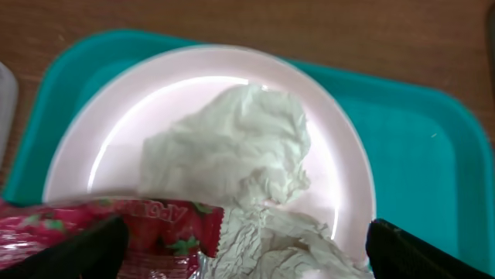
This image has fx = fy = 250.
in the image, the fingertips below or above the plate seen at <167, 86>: below
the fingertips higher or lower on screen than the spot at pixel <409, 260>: higher
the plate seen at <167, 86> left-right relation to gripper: left
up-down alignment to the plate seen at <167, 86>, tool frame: up 1.3 inches
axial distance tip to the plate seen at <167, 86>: 3.3 inches
